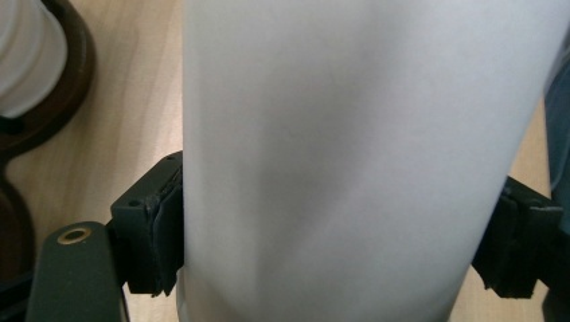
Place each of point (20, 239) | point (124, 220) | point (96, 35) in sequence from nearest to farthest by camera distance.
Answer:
point (124, 220)
point (20, 239)
point (96, 35)

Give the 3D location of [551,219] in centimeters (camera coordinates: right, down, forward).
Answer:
(5.8, 1.3, 6.3)

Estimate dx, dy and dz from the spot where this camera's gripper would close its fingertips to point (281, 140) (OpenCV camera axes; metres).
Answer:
(-0.010, -0.005, -0.064)

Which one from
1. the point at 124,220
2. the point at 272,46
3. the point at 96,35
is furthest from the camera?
the point at 96,35

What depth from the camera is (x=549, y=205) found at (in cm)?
6.3

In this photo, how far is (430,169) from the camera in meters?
0.048

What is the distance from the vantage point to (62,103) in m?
0.144

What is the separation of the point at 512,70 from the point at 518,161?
167mm

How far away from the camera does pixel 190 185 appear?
62 mm

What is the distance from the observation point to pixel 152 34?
0.553 feet

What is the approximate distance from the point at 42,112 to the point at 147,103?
47mm

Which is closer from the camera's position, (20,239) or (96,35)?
(20,239)

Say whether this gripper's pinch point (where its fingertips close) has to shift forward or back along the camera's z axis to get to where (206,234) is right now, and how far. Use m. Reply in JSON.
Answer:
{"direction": "back", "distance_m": 0.050}

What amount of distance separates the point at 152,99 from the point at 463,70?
15.5 cm

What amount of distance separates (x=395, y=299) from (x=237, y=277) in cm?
3.3

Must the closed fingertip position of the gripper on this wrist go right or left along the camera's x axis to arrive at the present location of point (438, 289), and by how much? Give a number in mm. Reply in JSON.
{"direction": "right", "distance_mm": 24}

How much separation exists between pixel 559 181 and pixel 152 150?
0.779 feet

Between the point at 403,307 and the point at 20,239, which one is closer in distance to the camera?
the point at 403,307

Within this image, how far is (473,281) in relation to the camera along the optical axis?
159 millimetres

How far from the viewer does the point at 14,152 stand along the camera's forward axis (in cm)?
14.1

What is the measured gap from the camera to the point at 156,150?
0.506 feet

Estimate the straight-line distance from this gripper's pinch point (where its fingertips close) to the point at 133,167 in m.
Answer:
0.097

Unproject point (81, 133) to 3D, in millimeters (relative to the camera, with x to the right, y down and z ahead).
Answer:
(-107, -15, 152)

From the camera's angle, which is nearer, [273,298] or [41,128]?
[273,298]

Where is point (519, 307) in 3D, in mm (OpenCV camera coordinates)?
(128, 80, 158)

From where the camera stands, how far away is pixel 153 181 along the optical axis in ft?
0.249
